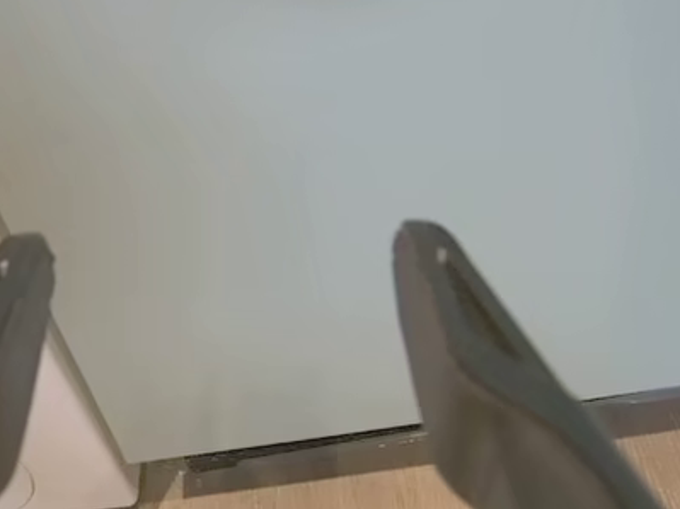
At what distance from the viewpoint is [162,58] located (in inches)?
12.69

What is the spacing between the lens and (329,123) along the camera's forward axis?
0.36 m

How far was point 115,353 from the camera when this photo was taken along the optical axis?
1.472 ft

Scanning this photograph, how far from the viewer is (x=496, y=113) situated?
0.37m

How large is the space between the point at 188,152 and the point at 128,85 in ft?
0.14

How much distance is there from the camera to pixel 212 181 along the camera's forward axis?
0.37 m

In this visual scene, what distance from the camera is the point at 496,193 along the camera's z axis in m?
0.40

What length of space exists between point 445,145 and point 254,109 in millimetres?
88

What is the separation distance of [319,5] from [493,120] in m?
0.10

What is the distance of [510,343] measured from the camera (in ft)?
0.30

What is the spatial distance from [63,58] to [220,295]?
0.511ft

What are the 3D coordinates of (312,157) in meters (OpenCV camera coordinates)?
(-0.012, -0.043, 0.370)

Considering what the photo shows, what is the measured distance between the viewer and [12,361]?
0.281ft

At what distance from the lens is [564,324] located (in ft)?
1.56

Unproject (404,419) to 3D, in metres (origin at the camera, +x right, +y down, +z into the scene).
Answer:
(0.037, 0.098, 0.522)

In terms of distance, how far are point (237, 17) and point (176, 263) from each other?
0.14 meters

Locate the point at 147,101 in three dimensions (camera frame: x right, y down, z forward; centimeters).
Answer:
(-7.9, -6.3, 33.6)

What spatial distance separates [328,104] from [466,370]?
0.27m
